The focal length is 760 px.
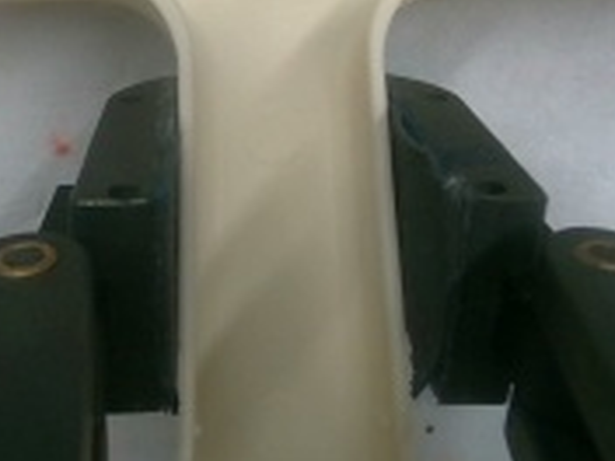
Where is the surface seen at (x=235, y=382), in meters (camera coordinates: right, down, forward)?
(-0.009, 0.019, 0.097)

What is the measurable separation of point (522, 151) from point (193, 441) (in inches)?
2.45

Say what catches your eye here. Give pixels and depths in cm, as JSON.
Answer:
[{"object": "cream plastic dustpan", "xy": [284, 36], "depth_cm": 10.4}]

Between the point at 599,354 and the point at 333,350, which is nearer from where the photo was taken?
the point at 599,354

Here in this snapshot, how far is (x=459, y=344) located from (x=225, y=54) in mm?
50

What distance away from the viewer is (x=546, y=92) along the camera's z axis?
0.115 metres

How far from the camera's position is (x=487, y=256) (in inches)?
2.96

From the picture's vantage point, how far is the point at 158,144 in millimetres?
80

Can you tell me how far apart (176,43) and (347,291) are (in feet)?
0.126

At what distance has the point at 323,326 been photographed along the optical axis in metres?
0.099

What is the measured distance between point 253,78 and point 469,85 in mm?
33

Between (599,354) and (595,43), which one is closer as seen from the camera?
(599,354)

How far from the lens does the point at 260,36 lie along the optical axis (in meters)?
0.104

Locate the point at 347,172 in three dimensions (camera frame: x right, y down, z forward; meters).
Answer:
(0.005, -0.008, 0.102)

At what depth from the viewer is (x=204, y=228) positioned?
0.099 meters

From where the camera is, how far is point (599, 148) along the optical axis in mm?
115

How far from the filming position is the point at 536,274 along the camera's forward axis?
7.4 cm

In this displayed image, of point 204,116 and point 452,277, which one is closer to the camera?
point 452,277
